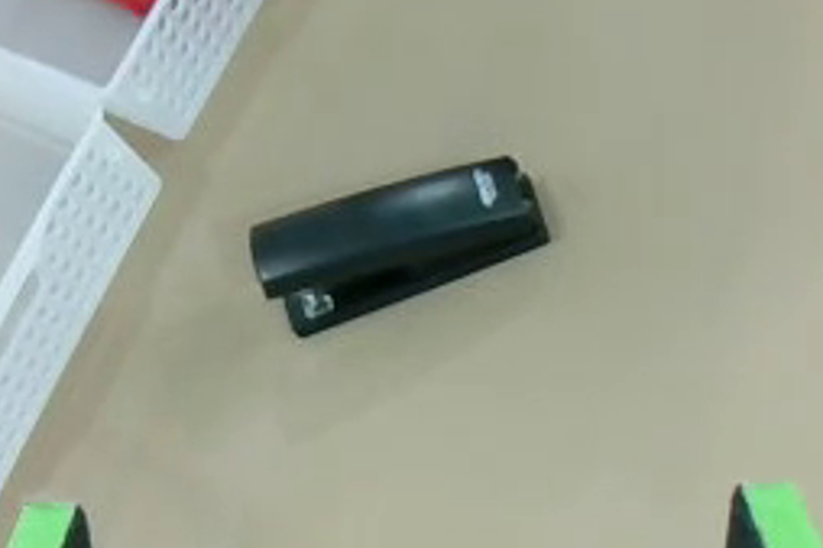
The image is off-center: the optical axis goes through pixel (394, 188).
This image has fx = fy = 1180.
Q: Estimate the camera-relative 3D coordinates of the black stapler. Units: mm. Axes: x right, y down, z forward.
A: (-22, 28, 464)
